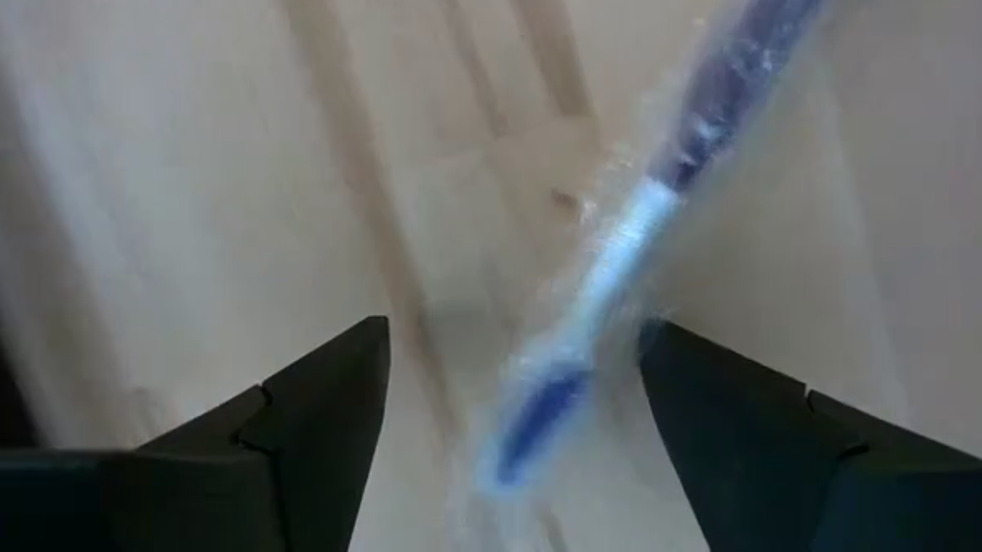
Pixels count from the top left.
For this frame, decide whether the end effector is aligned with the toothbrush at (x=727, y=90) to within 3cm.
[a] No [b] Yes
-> [a] No
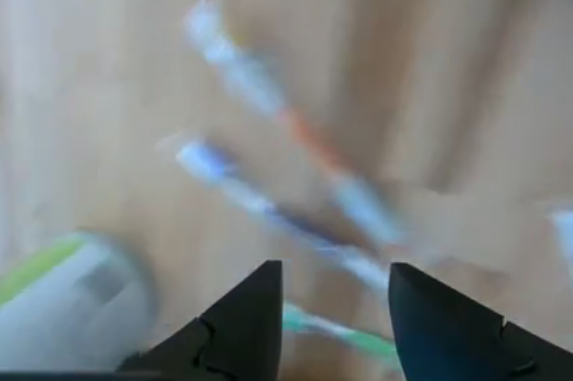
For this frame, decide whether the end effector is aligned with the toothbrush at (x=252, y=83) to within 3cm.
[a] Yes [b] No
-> [b] No
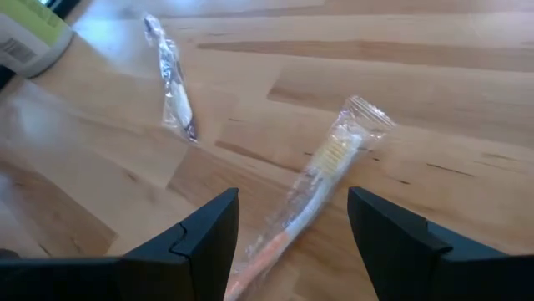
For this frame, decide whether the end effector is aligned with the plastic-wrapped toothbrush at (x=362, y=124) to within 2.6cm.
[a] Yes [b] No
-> [b] No
